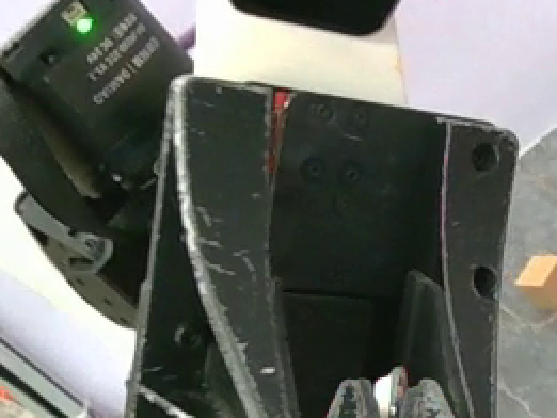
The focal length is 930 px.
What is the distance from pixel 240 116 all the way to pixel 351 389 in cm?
9.4

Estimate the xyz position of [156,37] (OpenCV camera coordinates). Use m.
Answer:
(-0.036, -0.053, 0.301)

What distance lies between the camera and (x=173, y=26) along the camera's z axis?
0.76 metres

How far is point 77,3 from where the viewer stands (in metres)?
0.29

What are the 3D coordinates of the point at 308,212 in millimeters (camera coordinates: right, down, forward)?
(8, 1, 235)

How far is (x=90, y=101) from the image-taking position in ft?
0.95

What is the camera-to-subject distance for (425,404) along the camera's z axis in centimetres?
12.6

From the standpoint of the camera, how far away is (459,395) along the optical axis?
0.20 metres

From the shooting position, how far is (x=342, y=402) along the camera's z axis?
13.0cm

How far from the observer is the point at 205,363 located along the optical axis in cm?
22.4

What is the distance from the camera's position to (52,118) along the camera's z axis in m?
0.29

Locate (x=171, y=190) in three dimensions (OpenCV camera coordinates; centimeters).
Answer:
(-2.4, -0.4, 22.1)

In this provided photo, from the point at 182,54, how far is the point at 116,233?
0.222ft

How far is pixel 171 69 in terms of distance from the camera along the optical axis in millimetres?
301

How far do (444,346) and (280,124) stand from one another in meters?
0.07
